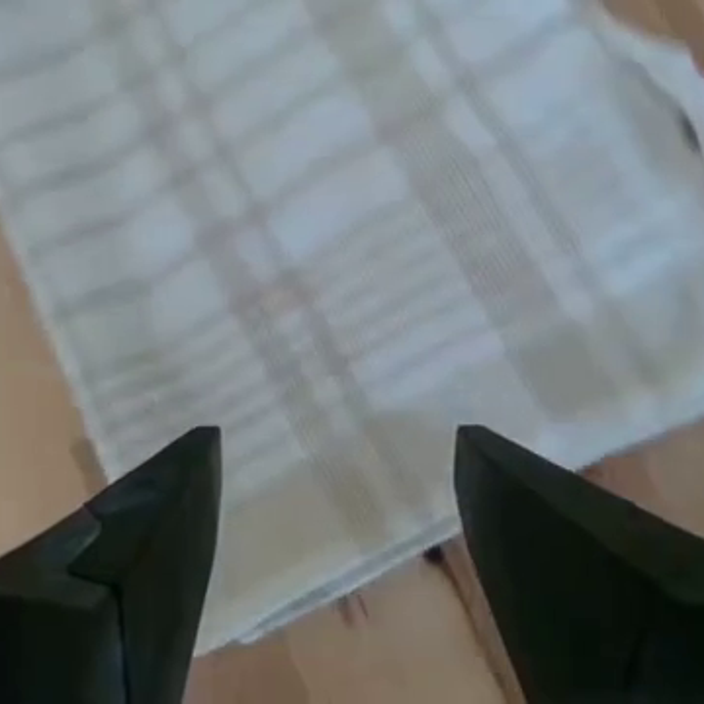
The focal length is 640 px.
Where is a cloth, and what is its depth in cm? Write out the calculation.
Position in the image: (386, 216)
Edges: (49, 335), (691, 61)
Apparent size = √((691 − 49)² + (335 − 61)²) = 698 px
Real size ≈ 21.1 cm
Depth = focal length × real size ÷ apparent size = 640 × 21.1 ÷ 698 = 19.3 cm
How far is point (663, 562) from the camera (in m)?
0.062
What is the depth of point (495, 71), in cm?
19.1
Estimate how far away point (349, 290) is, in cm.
19.0
